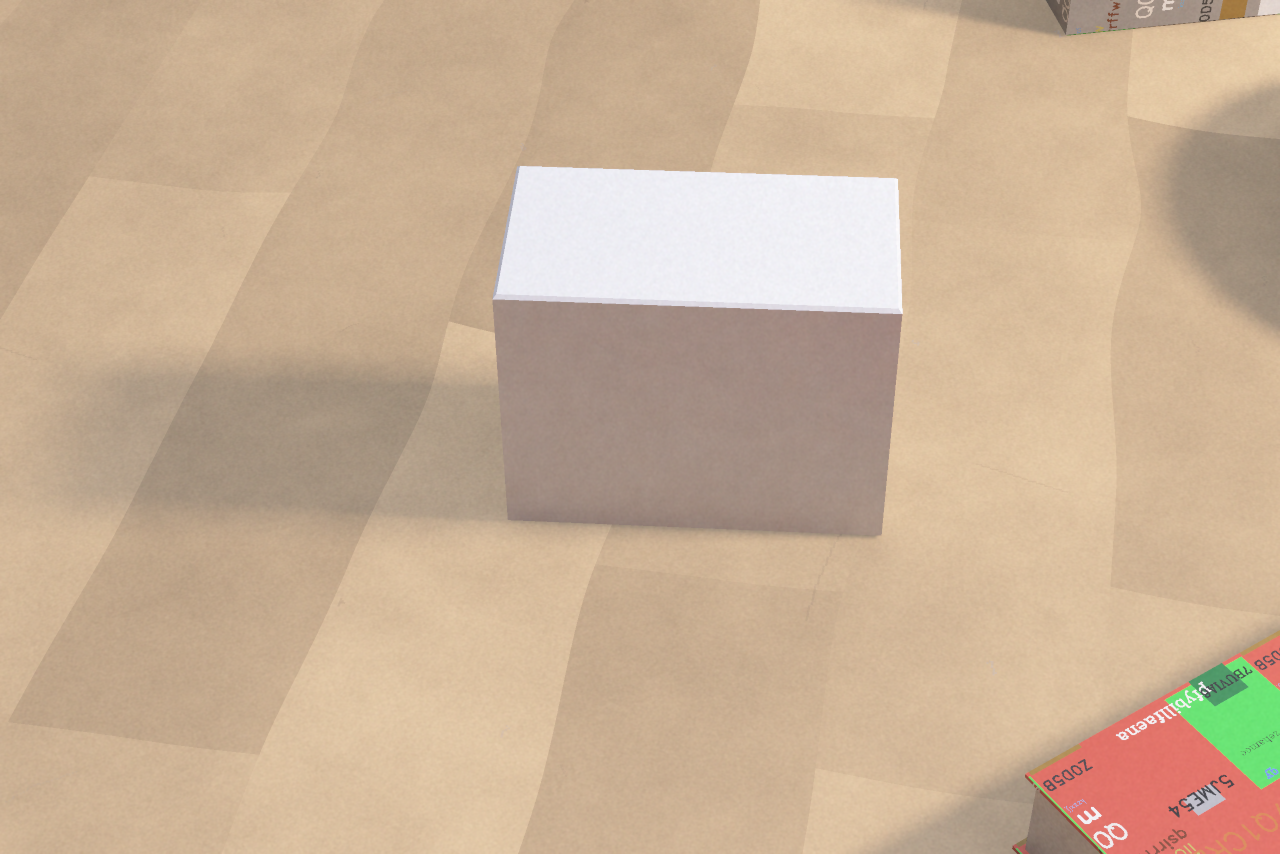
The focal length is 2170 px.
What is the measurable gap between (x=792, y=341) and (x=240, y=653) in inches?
5.40

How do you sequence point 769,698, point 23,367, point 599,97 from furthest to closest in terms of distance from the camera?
point 599,97 > point 23,367 > point 769,698

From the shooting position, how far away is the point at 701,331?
1.503ft

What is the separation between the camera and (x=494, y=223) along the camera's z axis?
1.918ft

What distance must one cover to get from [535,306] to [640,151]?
6.39 inches

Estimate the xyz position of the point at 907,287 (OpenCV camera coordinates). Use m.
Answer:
(0.069, -0.036, 0.563)

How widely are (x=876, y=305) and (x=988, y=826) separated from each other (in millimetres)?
109

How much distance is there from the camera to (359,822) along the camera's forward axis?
0.44 m

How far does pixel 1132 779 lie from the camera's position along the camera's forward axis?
16.32 inches

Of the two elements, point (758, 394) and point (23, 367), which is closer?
point (758, 394)

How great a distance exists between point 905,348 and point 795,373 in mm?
88

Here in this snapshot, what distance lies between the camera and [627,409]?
0.47 m

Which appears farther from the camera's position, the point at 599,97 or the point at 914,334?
the point at 599,97

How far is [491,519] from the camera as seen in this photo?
0.50m

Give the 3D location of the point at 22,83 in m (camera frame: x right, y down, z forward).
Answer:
(-0.181, -0.101, 0.637)

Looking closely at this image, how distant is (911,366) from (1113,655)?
0.334ft

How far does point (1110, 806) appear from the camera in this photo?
410 mm

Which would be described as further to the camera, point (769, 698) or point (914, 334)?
point (914, 334)

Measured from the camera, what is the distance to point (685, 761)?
1.472ft

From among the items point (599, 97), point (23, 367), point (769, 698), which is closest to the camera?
point (769, 698)

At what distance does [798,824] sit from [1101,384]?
156 mm

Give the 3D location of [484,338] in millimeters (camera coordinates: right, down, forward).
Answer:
(-39, -22, 549)

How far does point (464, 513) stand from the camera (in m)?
0.50
